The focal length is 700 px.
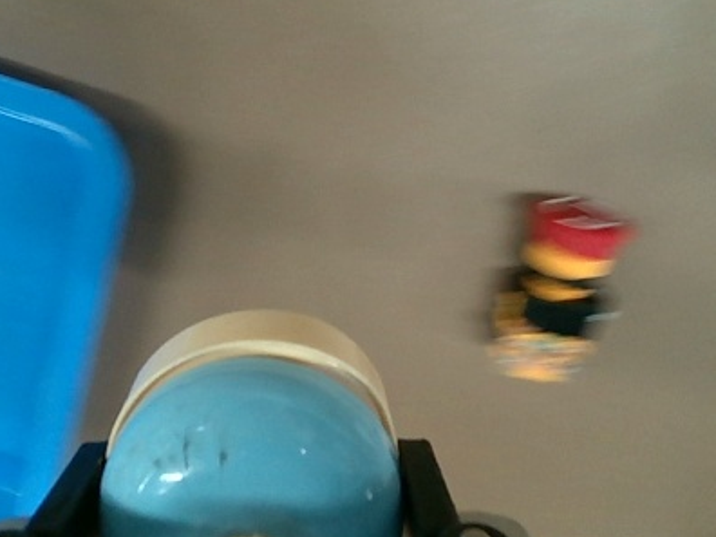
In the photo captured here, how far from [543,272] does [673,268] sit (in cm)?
6.9

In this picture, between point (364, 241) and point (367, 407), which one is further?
point (364, 241)

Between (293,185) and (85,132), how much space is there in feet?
0.30

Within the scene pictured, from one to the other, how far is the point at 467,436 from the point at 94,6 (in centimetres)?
27.0

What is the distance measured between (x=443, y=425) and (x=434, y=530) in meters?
0.24

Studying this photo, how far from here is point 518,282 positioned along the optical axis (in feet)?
1.05

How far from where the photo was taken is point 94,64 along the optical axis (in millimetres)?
289

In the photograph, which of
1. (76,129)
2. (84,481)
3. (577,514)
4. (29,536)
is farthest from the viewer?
(577,514)

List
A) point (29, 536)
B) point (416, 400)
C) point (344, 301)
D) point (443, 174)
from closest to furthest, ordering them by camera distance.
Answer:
point (29, 536) < point (443, 174) < point (344, 301) < point (416, 400)

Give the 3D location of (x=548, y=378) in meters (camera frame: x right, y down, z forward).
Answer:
(0.083, 0.048, 0.321)

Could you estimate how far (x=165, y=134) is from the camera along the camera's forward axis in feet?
0.99

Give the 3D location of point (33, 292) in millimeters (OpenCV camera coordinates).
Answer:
(-159, 12, 331)

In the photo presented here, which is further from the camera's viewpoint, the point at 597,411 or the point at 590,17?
the point at 597,411

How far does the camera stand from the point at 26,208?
0.31 metres

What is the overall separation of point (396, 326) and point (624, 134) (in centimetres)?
13.2

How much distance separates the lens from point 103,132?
27.0 cm

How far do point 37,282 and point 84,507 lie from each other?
227mm

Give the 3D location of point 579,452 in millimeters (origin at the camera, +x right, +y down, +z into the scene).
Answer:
(111, 92, 370)

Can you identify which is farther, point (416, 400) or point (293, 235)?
point (416, 400)

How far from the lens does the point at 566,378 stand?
35.1cm

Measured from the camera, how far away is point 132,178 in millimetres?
310

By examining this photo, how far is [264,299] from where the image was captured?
0.34m

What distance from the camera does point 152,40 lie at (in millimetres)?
285
